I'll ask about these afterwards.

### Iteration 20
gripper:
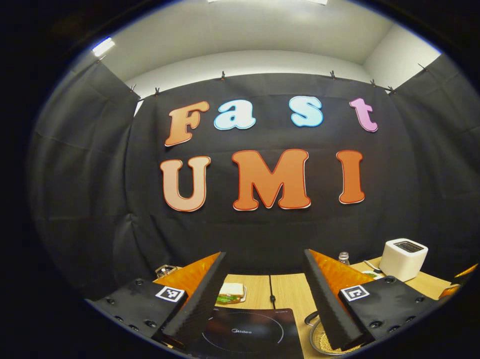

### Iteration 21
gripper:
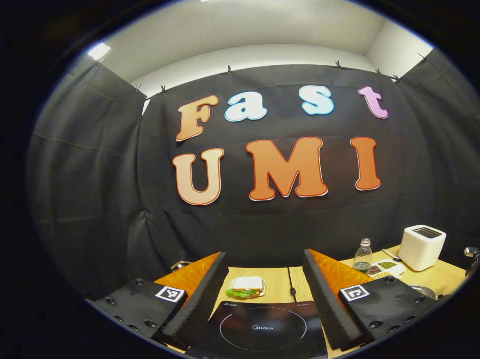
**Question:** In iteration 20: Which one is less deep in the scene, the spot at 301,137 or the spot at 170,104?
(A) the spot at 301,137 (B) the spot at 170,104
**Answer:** A

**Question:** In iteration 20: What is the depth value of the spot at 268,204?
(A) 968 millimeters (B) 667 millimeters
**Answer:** B


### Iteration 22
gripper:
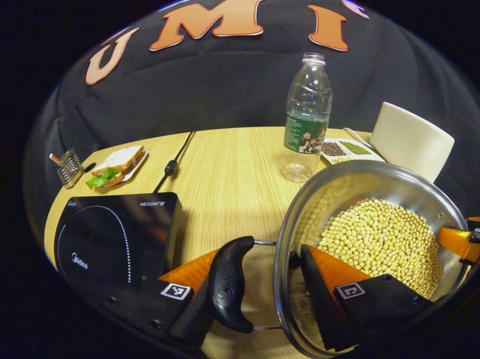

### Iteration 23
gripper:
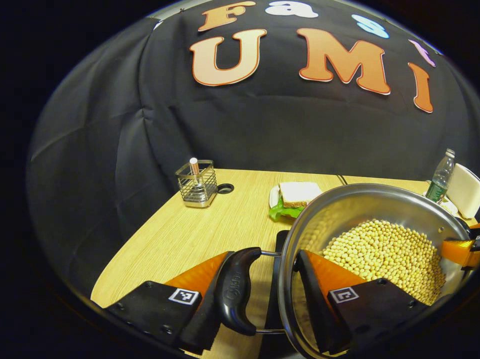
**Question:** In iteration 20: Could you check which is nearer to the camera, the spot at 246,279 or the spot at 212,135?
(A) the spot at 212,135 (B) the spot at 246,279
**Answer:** B

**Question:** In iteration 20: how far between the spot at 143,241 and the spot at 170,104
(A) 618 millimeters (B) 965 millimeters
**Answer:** B

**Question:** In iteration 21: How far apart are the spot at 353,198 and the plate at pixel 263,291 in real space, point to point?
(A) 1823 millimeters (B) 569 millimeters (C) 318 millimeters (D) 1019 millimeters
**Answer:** B

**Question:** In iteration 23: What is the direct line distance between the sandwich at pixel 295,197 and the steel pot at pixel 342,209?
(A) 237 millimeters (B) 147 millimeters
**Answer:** B

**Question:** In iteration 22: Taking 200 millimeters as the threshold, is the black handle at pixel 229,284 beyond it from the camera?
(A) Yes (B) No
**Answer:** B

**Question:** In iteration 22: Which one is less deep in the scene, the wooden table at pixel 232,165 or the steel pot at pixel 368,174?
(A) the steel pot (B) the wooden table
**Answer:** A

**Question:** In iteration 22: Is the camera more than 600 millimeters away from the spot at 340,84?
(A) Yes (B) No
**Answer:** B

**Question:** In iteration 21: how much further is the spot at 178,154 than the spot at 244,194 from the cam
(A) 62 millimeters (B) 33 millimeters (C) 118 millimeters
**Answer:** C

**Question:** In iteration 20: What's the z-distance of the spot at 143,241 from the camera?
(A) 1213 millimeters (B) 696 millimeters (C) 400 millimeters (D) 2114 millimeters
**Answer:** B

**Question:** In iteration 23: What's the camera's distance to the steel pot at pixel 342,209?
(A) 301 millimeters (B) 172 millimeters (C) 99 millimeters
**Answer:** B

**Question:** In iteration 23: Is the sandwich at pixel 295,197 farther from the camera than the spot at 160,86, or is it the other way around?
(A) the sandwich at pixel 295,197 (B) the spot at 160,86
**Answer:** B

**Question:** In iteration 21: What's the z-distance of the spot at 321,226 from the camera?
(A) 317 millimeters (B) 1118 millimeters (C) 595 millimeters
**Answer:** C

